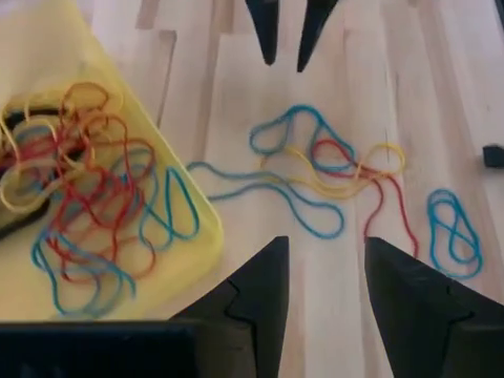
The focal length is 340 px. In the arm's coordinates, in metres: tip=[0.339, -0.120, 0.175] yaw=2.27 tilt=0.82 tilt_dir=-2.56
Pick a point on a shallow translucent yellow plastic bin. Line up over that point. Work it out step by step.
Shallow translucent yellow plastic bin: pixel (29, 53)
Where the gripper would land: (286, 315)
Offset right in the picture ≈ -0.256 m
Offset up in the picture ≈ 0.238 m
Picture right, in the arm's axes = (cos(yaw), sin(yaw)) = (cos(2.27), sin(2.27)) = (-0.644, 0.765)
Picture up, in the arm's axes = (-sin(yaw), cos(yaw)) = (-0.765, -0.644)
Move = offset right · picture right + offset up · picture up = -0.256 · (-0.644, 0.765) + 0.238 · (-0.765, -0.644) = (-0.017, -0.349) m
Target = tip + move = (0.339, -0.120) + (-0.017, -0.349) = (0.322, -0.469) m
Distance to move = √((-0.017)² + (-0.349)²) = 0.349 m
Lined up before moving (within 0.02 m)? 0.349 ≥ 0.02, so no
